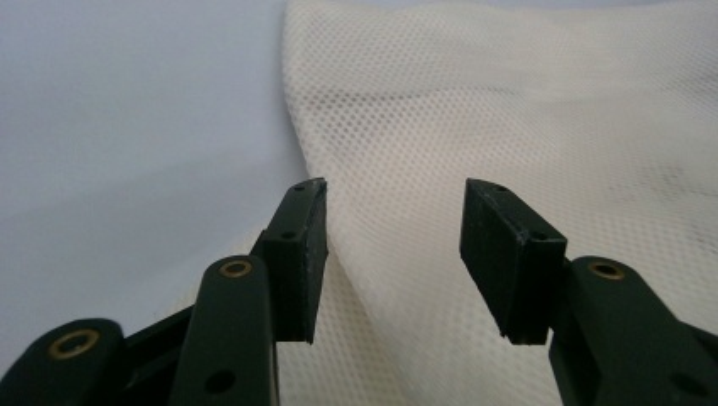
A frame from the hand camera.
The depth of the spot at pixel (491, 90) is 23.6 cm.
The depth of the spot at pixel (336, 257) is 17.2 cm.
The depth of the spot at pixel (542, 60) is 27.1 cm.
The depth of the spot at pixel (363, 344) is 16.2 cm.
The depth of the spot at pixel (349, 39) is 22.1 cm.
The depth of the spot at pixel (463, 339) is 14.8 cm.
